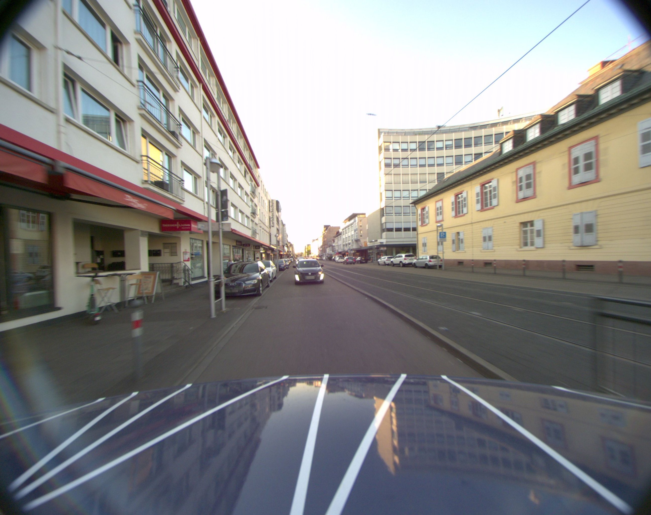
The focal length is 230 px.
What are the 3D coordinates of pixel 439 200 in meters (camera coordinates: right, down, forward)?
(13.64, -7.17, 27.64)

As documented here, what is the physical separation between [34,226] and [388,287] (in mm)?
11459

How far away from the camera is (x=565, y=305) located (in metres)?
6.32

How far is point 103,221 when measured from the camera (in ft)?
23.1

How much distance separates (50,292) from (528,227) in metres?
25.6

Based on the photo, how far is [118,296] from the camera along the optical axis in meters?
7.51

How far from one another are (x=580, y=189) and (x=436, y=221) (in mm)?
14712

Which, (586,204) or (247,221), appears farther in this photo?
(247,221)

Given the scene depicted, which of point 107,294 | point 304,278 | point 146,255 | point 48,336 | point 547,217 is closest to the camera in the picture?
point 48,336

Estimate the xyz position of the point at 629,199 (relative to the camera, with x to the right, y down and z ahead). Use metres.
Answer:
(15.70, -3.15, 11.84)

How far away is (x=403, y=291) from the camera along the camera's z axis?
31.9ft

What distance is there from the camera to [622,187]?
1208 cm

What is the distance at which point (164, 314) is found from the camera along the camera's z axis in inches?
277

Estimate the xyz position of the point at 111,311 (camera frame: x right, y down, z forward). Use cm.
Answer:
(-658, 157, 700)

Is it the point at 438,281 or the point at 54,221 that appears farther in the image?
the point at 438,281

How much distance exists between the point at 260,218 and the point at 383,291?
32.1m

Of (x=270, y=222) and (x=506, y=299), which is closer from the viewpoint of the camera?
(x=506, y=299)

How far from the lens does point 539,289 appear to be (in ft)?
31.8

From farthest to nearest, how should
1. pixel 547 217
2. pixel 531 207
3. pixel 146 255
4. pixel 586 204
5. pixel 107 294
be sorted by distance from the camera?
1. pixel 531 207
2. pixel 547 217
3. pixel 586 204
4. pixel 146 255
5. pixel 107 294

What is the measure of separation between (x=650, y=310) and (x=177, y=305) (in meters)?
13.7

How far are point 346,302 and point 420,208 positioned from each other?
2836cm

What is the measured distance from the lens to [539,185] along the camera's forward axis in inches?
639

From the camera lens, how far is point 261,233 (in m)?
37.9
